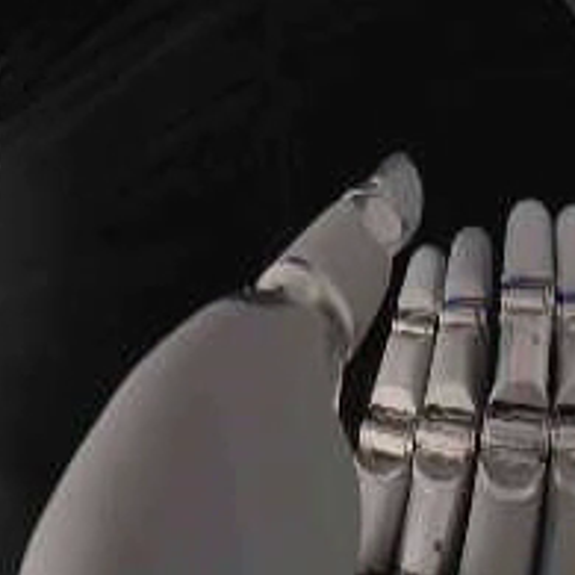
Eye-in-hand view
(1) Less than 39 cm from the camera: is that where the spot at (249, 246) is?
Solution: No.
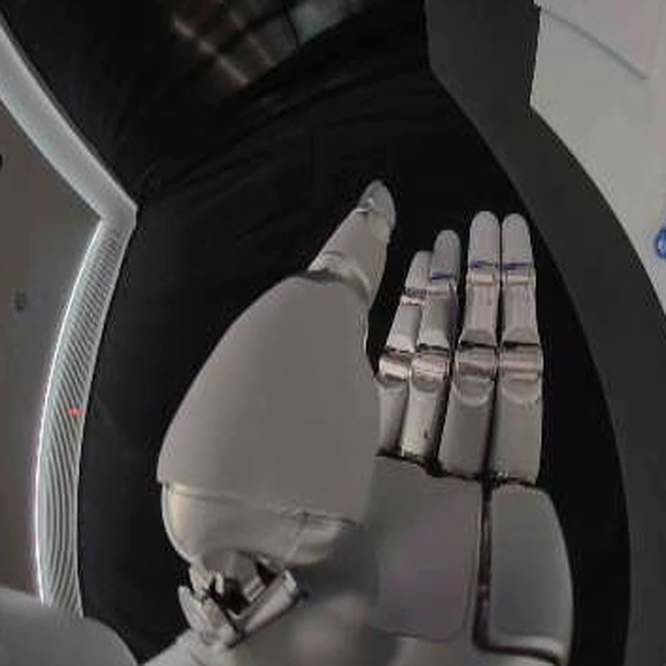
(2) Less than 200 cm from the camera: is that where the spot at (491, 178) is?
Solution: Yes.
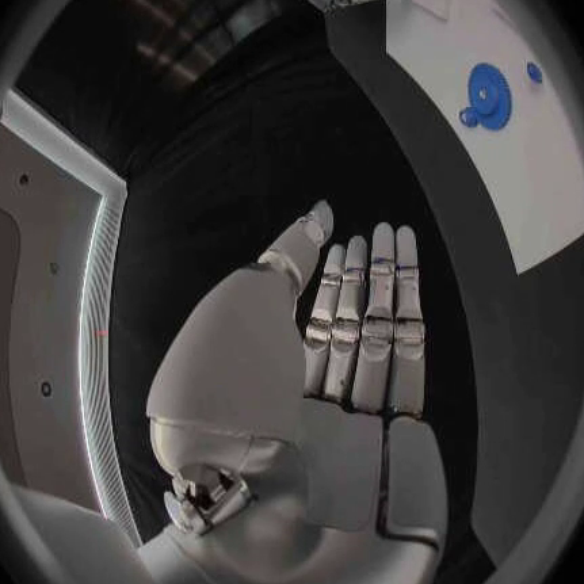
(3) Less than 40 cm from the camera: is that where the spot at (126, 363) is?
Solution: No.
